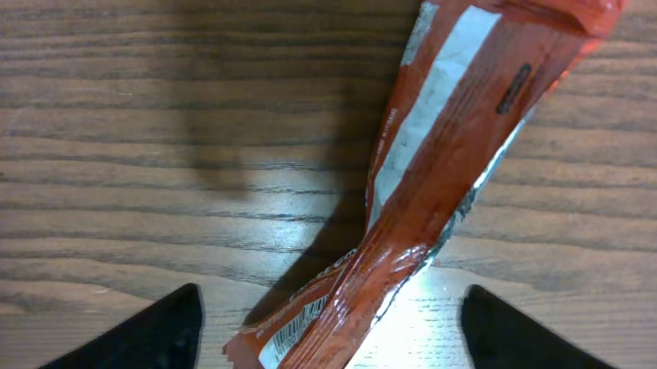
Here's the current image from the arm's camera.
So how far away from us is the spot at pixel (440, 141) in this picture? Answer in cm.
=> 9.0 cm
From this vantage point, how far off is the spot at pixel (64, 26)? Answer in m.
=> 0.108 m
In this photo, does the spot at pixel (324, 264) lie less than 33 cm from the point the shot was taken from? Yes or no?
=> yes
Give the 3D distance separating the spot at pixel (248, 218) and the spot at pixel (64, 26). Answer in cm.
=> 8.8 cm
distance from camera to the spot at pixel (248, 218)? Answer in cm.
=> 13.1 cm
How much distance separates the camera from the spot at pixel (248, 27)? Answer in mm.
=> 108 mm
